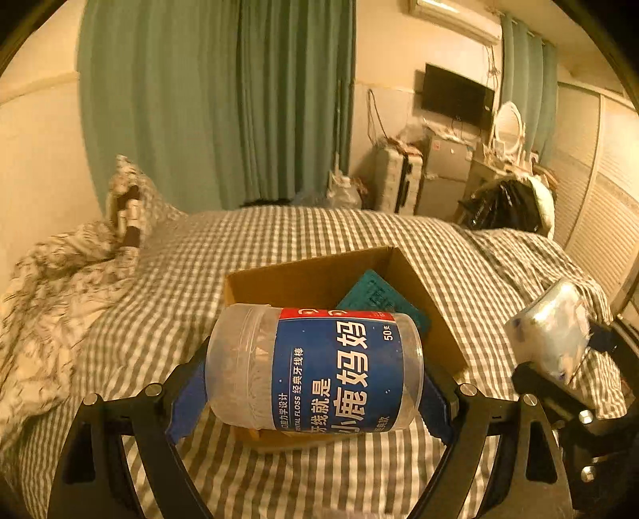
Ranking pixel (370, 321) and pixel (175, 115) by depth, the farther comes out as pixel (175, 115).
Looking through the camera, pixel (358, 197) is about 1558 millimetres away.
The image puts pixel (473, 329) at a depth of 321 millimetres.
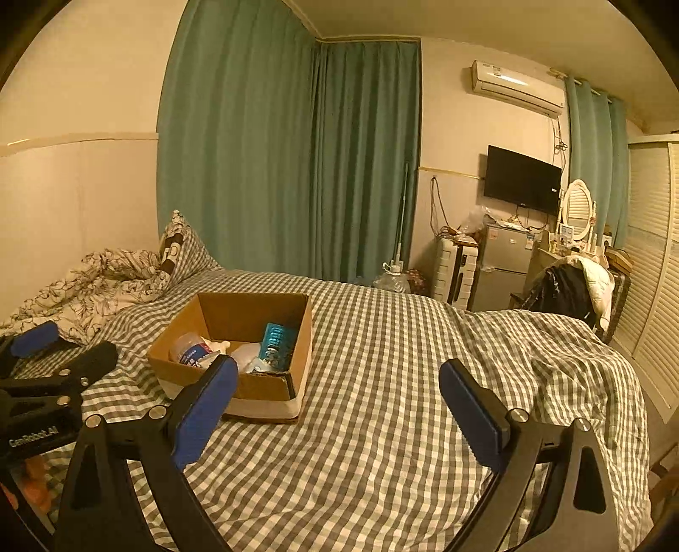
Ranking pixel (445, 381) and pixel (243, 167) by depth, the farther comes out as pixel (243, 167).
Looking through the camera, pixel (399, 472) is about 248 millimetres away.
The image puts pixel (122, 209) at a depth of 605 millimetres.
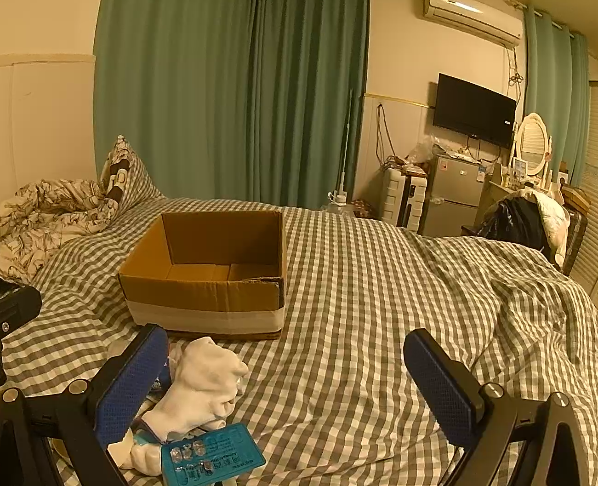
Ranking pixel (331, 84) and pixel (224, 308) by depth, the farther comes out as pixel (331, 84).
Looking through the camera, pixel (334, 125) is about 2147 millimetres away.
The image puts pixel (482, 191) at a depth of 1776 millimetres.
